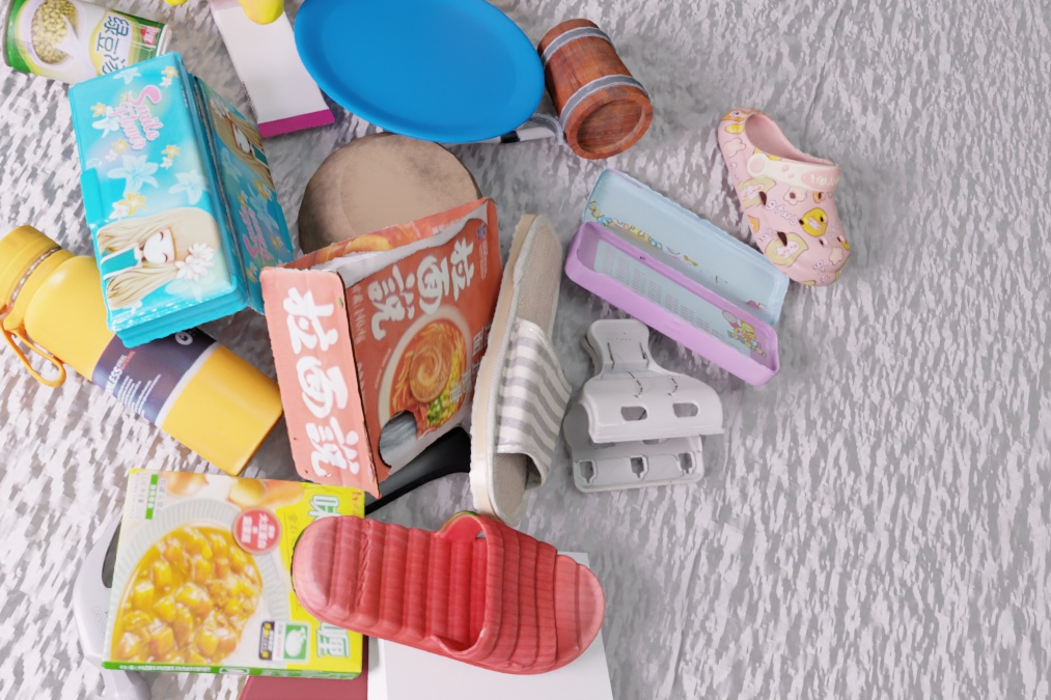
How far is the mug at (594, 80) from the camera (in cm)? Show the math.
Edges: (558, 23), (623, 151)
Actual size ≈ 13.1 cm
Size in the image = √((623 − 558)² + (151 − 23)²) = 144 px
Focal length ≈ 950 px
Distance from the camera = focal length × actual size / size in the image = 950 × 13.1 / 144 = 86.4 cm
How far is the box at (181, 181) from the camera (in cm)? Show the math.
Edges: (136, 63), (209, 322)
Actual size ≈ 19.9 cm
Size in the image = √((209 − 136)² + (322 − 63)²) = 269 px
Distance from the camera = focal length × actual size / size in the image = 950 × 19.9 / 269 = 70.3 cm
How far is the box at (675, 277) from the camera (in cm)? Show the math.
Edges: (572, 240), (779, 361)
Actual size ≈ 21.9 cm
Size in the image = √((779 − 572)² + (361 − 240)²) = 240 px
Distance from the camera = focal length × actual size / size in the image = 950 × 21.9 / 240 = 86.7 cm
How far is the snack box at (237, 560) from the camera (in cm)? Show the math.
Edges: (105, 636), (362, 636)
Actual size ≈ 17.6 cm
Size in the image = 362 − 105 = 257 px
Distance from the camera = focal length × actual size / size in the image = 950 × 17.6 / 257 = 65.1 cm
